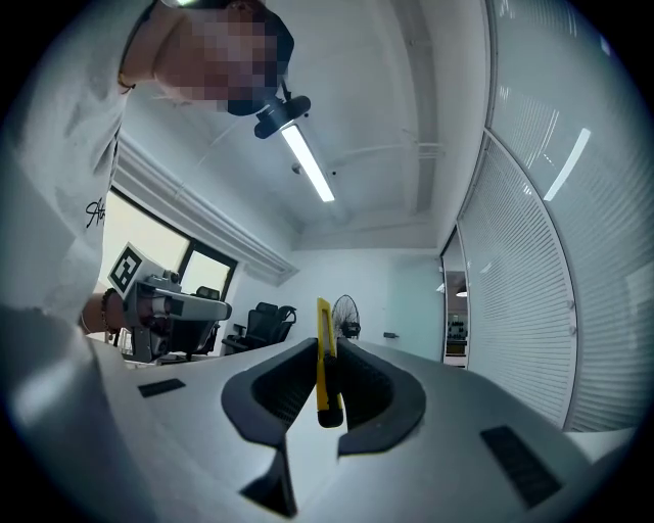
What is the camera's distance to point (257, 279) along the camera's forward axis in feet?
9.74

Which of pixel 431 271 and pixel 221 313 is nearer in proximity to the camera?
pixel 221 313

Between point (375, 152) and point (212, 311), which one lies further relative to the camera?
point (375, 152)

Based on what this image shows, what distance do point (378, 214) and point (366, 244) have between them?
81.2 centimetres

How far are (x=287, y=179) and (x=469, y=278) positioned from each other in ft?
10.30

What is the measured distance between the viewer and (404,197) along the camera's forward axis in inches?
108.63

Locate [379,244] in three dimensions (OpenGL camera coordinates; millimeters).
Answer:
(990, 340, -2862)

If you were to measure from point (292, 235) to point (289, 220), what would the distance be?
386 mm

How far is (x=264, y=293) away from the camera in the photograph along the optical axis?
3.10 m

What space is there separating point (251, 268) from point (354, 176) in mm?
2586

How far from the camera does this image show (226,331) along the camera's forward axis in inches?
88.94

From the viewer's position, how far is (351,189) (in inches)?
111.64

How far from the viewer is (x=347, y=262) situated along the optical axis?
9.756ft

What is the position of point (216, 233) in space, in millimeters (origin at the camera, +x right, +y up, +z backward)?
(-1803, 470, -2169)

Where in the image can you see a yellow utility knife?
(326, 358)

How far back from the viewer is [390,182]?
250.9 cm

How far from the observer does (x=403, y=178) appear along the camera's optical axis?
236.5 centimetres
